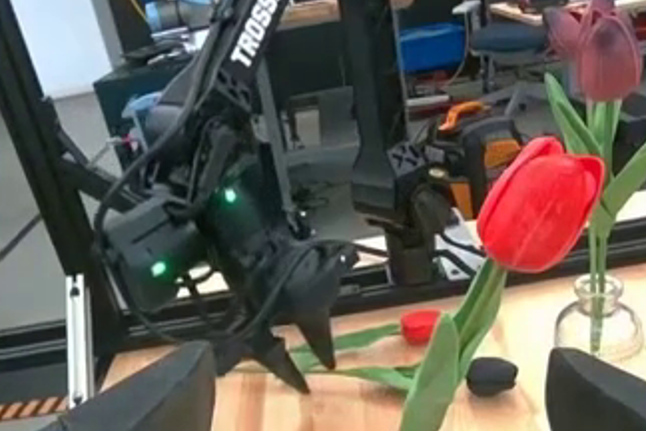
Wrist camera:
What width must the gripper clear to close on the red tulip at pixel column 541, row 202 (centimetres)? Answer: 3.2 centimetres
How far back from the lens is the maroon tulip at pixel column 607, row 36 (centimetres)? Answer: 32.2 centimetres
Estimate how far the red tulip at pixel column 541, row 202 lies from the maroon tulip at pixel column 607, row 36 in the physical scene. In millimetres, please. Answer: 165 millimetres
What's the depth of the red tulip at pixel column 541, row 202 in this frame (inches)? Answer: 8.1 inches
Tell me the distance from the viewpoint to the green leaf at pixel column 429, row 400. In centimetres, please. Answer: 24.1 centimetres
